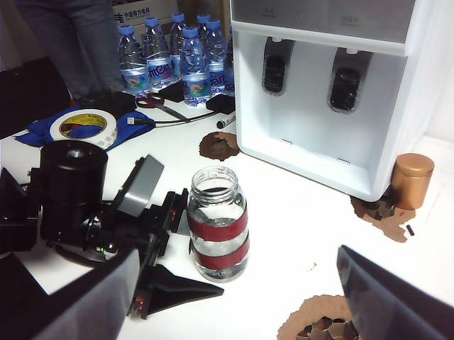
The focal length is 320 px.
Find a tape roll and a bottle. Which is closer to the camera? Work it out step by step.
Tape roll: pixel (84, 127), depth ≈ 64.6 cm
Bottle: pixel (218, 227), depth ≈ 32.0 cm
Depths: 32.0 < 64.6
Closer: bottle
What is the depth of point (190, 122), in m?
0.709
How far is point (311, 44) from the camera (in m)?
0.437
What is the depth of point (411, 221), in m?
0.448
